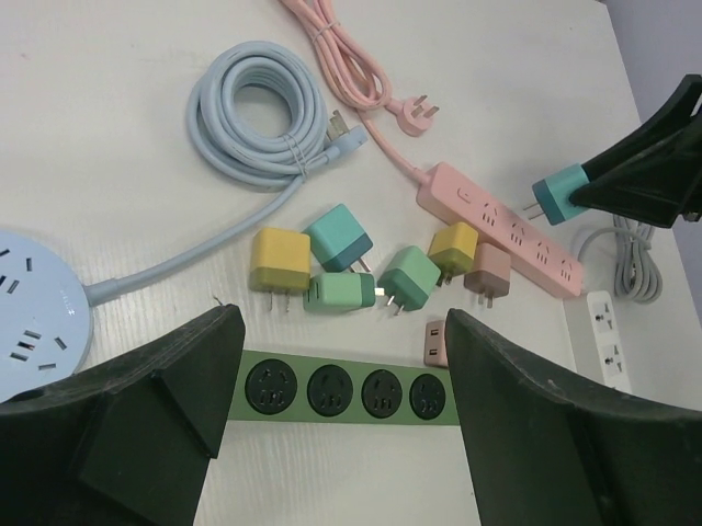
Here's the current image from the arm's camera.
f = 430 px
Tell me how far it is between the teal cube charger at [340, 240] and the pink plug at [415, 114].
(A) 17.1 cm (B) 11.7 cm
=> A
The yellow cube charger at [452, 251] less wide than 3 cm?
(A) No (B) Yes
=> A
